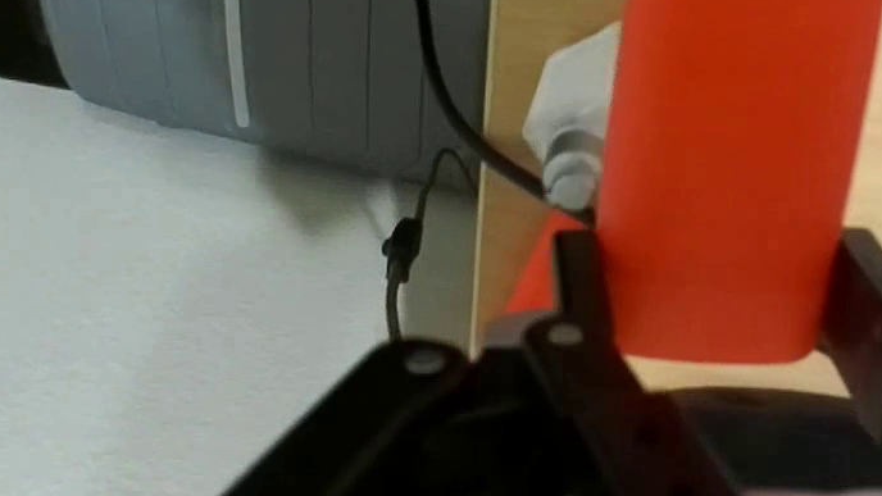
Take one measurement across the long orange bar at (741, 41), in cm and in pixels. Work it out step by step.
True size ≈ 4.1 cm
Endpoints: (624, 23), (873, 62)
Apparent size = √((873 - 624)² + (62 - 23)²) = 252 px
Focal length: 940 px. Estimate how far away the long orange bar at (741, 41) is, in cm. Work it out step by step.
Depth = focal length · true size / apparent size = 940 · 4.1 / 252 = 15.3 cm
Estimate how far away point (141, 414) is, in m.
0.784
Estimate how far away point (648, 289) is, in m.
0.165
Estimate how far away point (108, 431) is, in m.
0.766
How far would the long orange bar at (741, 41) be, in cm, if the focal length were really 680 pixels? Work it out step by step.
Depth = focal length · true size / apparent size = 680 · 4.1 / 252 = 11.1 cm
